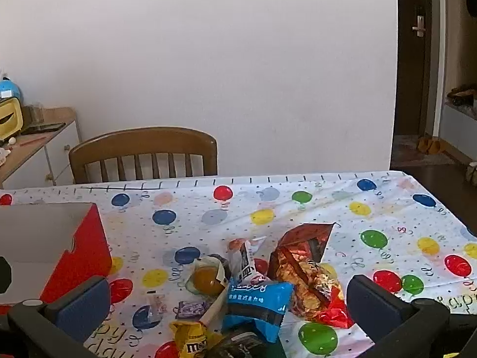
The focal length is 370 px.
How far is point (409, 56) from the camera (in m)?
2.709
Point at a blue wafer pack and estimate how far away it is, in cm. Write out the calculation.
Location: (261, 304)
Edge pixels: (227, 298), (284, 314)
Size in pixels = √((284 - 227)² + (314 - 298)²) = 59 px
Actual size ≈ 6.5 cm
Depth = focal length × actual size / size in pixels = 370 × 6.5 / 59 = 40.8 cm
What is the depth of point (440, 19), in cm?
237.9
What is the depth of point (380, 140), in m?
1.402
